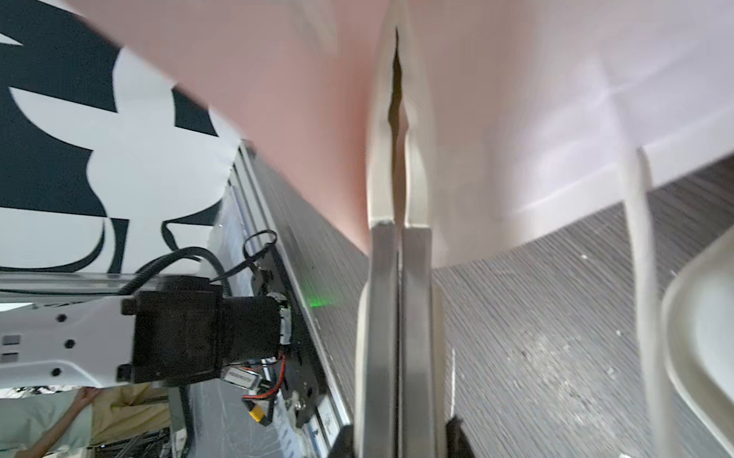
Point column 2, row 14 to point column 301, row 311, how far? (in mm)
430 millimetres
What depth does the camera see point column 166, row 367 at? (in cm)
32.0 centimetres
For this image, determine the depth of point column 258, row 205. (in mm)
534 millimetres
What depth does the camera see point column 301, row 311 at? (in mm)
403 millimetres
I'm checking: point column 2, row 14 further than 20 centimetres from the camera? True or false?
True
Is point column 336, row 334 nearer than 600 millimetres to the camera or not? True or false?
True
